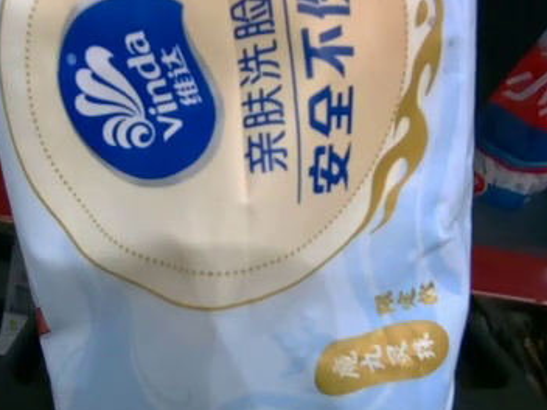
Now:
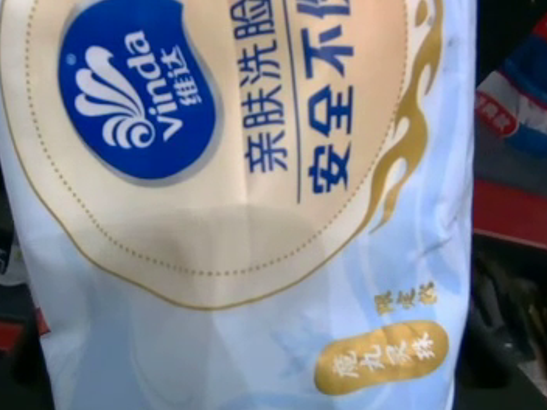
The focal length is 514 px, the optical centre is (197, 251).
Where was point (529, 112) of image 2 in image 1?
[495, 173]
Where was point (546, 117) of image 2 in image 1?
[512, 176]
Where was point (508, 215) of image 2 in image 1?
[485, 272]
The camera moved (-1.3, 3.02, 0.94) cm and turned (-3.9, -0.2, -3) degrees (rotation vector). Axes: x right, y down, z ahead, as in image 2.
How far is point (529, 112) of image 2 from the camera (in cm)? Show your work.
Same point in image 1: (495, 173)
Lens distortion: small
With the camera's turn undone = (495, 173) rotated by (3.9, 0.2, 3) degrees = (506, 153)
Shift in y = 153 - 112 = 41 px
Pixels from centre = 153 - 251 = -98 px
Depth = (focal length * move down - pixels from centre * move ahead) / shift = (514 * 3.02 - (-98) * 0.94) / 41 = (1552.28 - (-92.12)) / 41 = 1644.4 / 41 = 40.1 cm
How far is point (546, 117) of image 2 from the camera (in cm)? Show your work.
Same point in image 1: (512, 176)
Lens distortion: small
With the camera's turn undone = (512, 176) rotated by (3.9, 0.2, 3) degrees = (523, 157)
Shift in y = 157 - 117 = 40 px
Pixels from centre = 157 - 251 = -94 px
Depth = (focal length * move down - pixels from centre * move ahead) / shift = (514 * 3.02 - (-94) * 0.94) / 40 = (1552.28 - (-88.36)) / 40 = 1640.64 / 40 = 41.0 cm
